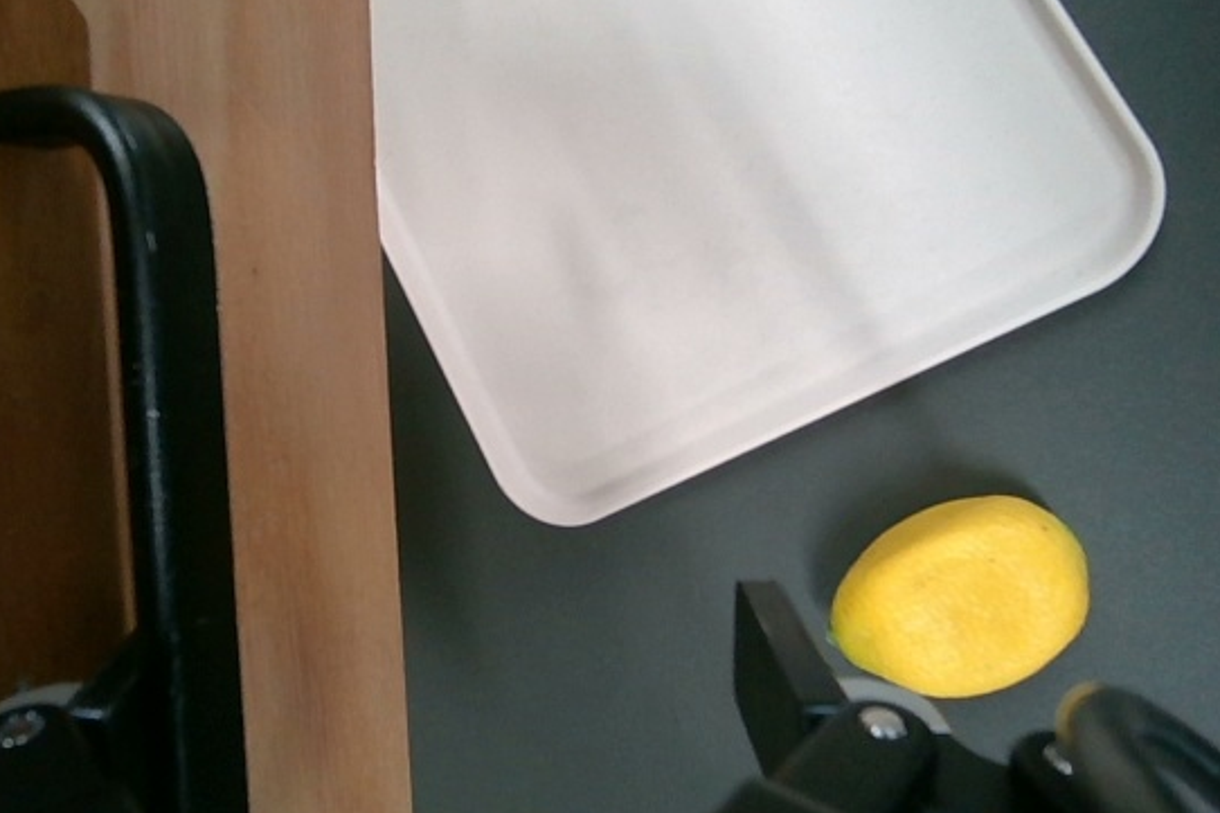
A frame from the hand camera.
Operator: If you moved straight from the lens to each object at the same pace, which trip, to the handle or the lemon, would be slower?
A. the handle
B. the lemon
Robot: B. the lemon
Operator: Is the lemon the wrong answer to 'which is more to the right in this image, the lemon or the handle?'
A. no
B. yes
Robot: A. no
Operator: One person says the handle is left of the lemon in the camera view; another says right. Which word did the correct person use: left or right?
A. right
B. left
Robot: B. left
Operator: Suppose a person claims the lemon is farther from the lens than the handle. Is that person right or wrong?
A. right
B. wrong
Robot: A. right
